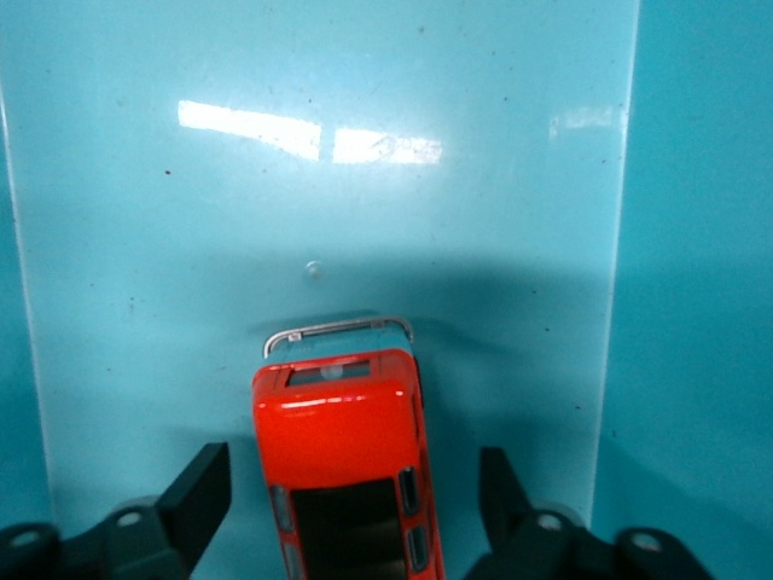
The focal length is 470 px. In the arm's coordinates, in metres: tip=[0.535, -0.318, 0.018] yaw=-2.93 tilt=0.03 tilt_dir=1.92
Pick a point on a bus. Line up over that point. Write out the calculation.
Bus: pixel (344, 464)
Where the gripper would land: (358, 462)
Gap right in the image ~ -0.002 m
Gap up in the image ~ 0.016 m
Image right, in the arm's axes = (cos(yaw), sin(yaw)) = (cos(-2.93), sin(-2.93)) = (-0.978, -0.210)
Image up, in the arm's axes = (-sin(yaw), cos(yaw)) = (0.210, -0.978)
Move = gap right * image right + gap up * image up = -0.002 * (-0.978, -0.210) + 0.016 * (0.210, -0.978) = (0.005, -0.015) m
Target = tip + move = (0.535, -0.318) + (0.005, -0.015) = (0.540, -0.333) m
Distance to move = sqrt(0.005**2 + (-0.015)**2) = 0.016 m
Lined up before moving (within 0.02 m)? 0.016 < 0.02, so yes
